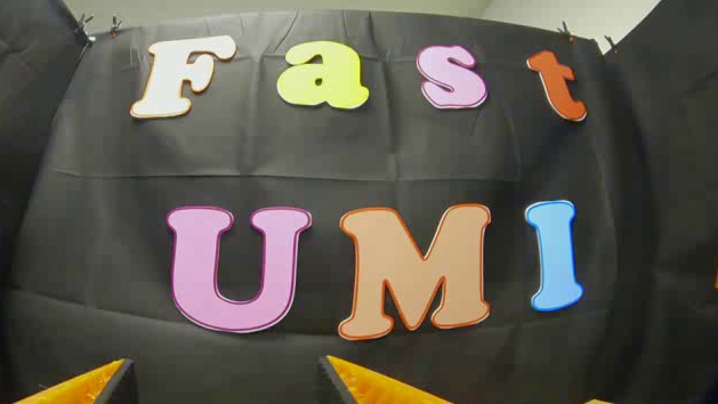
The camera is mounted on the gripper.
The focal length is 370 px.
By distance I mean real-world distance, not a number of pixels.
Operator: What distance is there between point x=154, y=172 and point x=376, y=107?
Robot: 581 millimeters
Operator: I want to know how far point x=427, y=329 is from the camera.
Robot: 722 millimeters
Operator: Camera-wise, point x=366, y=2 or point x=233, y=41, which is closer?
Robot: Point x=233, y=41
